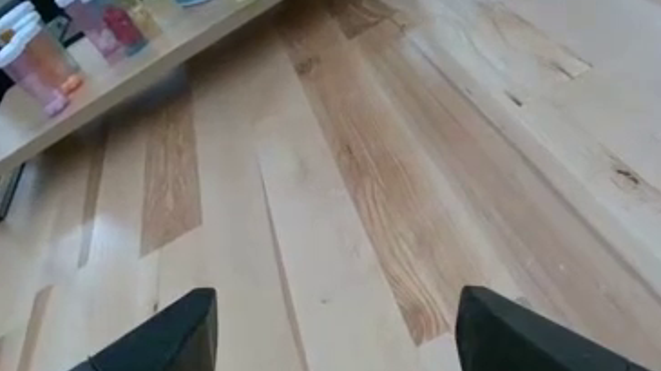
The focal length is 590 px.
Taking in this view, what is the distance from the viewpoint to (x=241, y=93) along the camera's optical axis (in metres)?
0.45

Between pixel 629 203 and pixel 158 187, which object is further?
pixel 158 187

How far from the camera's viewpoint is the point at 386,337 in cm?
23.0

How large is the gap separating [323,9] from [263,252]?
0.26 m

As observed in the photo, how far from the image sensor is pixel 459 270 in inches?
9.37

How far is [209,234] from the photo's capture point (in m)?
0.34

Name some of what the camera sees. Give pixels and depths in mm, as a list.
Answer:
- shelf (187, 24): 477 mm

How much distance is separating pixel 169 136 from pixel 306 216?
195 mm

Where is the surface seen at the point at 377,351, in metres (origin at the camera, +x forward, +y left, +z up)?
(0.227, -0.018, -0.065)

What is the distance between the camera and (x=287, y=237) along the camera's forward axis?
0.30 m

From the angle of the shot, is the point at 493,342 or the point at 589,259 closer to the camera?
the point at 493,342

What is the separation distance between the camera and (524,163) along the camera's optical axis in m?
0.26

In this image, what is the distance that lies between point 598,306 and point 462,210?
7.4cm

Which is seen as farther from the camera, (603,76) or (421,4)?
(421,4)

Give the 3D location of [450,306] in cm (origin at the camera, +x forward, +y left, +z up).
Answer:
(22.7, -4.5, -4.7)

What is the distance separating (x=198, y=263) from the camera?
320mm

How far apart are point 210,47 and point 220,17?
103mm

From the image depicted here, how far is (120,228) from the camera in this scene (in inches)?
15.25
